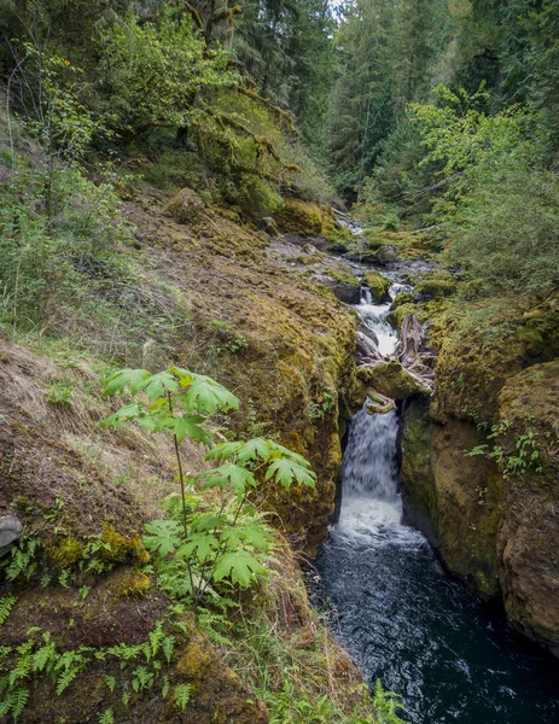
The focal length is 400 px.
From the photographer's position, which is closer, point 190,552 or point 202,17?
point 190,552

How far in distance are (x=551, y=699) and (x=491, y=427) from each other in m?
3.20

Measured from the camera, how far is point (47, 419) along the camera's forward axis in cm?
255

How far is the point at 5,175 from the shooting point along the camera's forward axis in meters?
4.63

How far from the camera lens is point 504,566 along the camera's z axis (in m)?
5.36

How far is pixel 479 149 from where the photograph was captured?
10.2 m

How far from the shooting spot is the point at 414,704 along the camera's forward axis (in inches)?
176

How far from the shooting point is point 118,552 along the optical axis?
1795 millimetres

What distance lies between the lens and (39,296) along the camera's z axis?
371cm

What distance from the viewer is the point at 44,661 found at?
1.44m

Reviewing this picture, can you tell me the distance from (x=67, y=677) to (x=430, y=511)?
6.68m

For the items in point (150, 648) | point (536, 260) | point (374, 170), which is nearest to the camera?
point (150, 648)

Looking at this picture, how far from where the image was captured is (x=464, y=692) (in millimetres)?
4707

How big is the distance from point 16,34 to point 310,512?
342 inches

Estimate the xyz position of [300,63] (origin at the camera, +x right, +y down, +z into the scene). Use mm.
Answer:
(1058, -15407, 20688)

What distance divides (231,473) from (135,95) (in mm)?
9218

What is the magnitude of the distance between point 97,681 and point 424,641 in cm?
514

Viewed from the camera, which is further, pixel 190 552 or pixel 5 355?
pixel 5 355

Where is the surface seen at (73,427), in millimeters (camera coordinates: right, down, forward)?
(-1399, 446, 2719)

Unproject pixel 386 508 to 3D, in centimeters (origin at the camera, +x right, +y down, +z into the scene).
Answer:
(208, 284, 778)

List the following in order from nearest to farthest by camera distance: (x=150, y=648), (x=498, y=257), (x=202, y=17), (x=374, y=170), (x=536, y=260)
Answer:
1. (x=150, y=648)
2. (x=536, y=260)
3. (x=498, y=257)
4. (x=202, y=17)
5. (x=374, y=170)

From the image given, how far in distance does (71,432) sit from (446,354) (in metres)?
6.38
